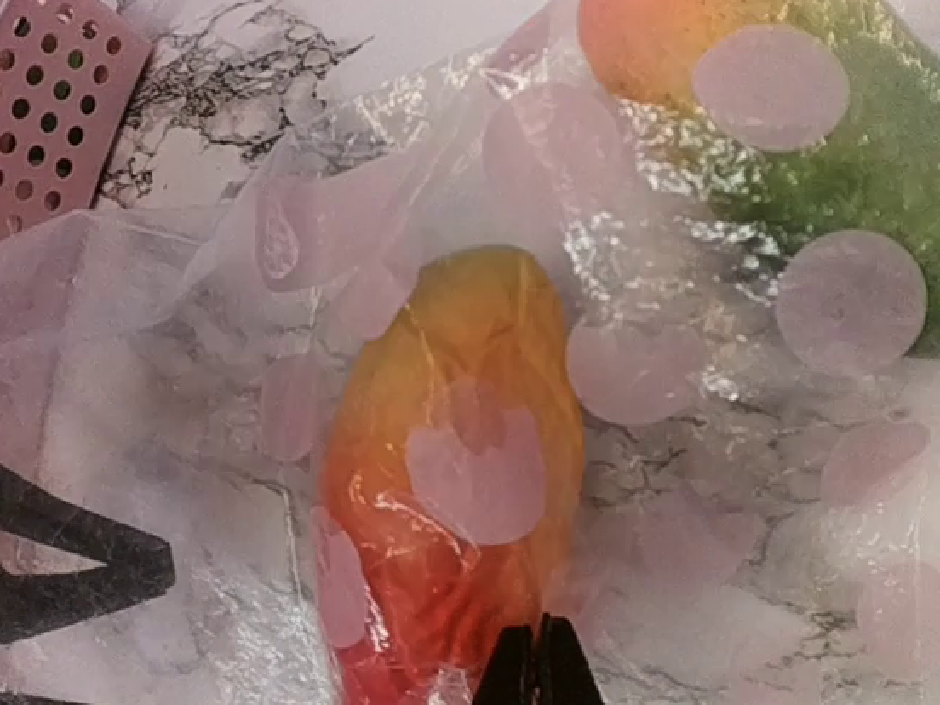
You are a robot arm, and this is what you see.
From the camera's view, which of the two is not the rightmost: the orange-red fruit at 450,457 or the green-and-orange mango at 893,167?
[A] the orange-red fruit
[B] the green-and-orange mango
A
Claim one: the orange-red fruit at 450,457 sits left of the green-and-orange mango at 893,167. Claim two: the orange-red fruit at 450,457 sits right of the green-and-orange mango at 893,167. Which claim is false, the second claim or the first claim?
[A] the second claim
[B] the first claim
A
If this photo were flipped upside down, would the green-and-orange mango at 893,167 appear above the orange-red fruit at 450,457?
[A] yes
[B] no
B
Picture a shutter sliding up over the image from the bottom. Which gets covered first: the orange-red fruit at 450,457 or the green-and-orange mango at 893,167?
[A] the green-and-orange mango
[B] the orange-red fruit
B
